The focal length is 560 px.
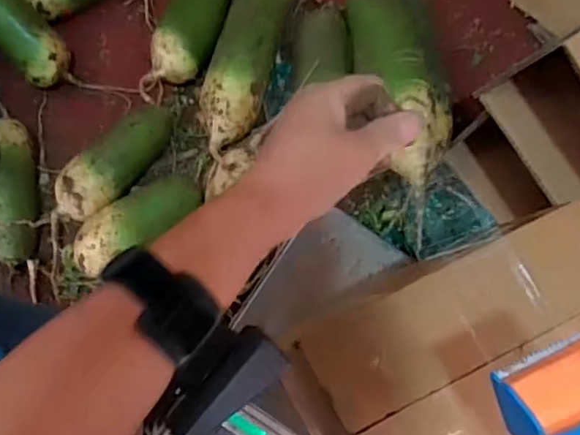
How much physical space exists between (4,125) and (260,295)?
35.0cm

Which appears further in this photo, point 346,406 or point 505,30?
point 505,30

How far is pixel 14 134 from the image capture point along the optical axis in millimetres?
620

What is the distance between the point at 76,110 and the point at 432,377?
52.9 centimetres

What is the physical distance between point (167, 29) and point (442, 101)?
33.5 cm

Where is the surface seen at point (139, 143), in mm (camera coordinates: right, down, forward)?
(-175, -85, 641)

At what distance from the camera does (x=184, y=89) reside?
2.385 ft

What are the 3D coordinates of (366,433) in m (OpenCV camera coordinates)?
(0.052, 0.153, 0.400)

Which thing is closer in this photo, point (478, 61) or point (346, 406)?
point (346, 406)

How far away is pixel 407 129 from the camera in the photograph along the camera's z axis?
34.7cm

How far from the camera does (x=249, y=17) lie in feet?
2.262

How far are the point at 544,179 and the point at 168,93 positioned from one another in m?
0.437

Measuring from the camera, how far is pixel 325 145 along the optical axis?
314 millimetres

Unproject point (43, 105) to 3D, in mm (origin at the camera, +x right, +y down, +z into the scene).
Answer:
(-312, -142, 688)

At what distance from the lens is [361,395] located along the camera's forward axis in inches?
16.02

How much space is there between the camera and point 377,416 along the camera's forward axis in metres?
0.402

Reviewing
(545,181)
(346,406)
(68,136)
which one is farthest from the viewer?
(68,136)

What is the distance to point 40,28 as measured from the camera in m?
0.644

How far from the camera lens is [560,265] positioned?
46.1cm

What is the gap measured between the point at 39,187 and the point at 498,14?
0.651 meters

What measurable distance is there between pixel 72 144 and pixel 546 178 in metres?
0.533

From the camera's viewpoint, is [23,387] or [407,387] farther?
[407,387]

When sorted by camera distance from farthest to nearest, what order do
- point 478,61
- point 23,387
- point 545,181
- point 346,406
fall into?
point 478,61 > point 545,181 > point 346,406 > point 23,387
